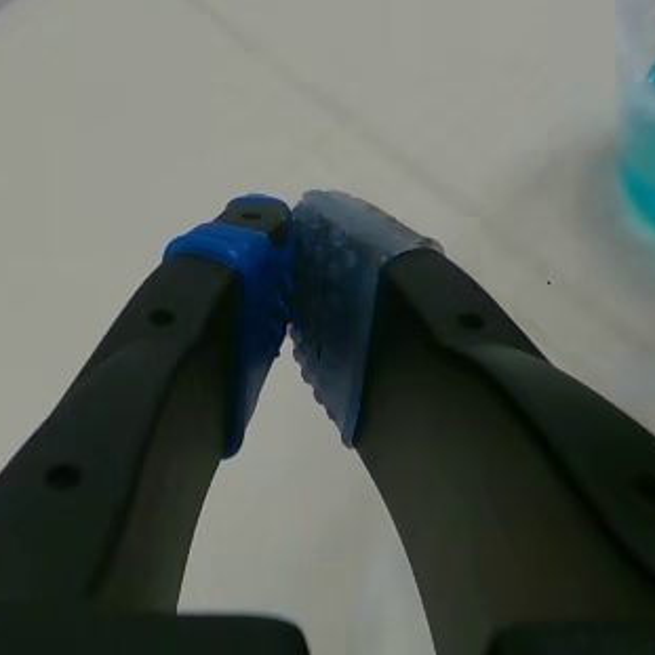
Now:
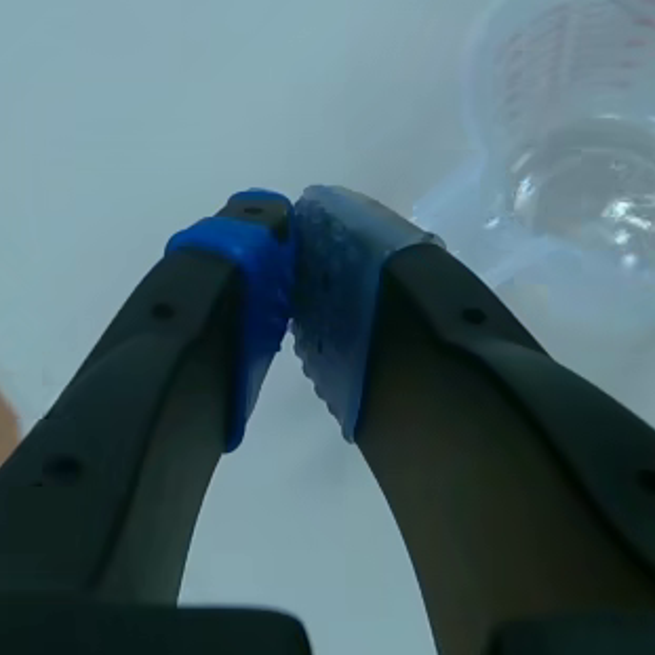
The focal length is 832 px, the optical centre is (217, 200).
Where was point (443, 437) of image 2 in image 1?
on the gripper
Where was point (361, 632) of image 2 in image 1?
out of view
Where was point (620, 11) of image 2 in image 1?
[634, 357]
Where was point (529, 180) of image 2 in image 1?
hidden
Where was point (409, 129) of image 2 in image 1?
hidden
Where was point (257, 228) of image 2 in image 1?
on the gripper
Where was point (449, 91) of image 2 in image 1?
hidden
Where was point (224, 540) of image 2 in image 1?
out of view
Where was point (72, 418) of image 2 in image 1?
on the gripper
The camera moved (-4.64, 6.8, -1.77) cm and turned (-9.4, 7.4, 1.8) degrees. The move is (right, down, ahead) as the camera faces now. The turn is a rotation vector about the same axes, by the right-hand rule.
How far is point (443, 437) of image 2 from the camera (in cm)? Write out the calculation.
Same point in image 1: it moves with the camera, so can't triangulate
Depth by eye ≈ 8.5 cm
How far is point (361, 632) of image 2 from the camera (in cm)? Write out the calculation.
Same point in image 1: out of view, so can't triangulate
Depth by eye ≈ 23.1 cm
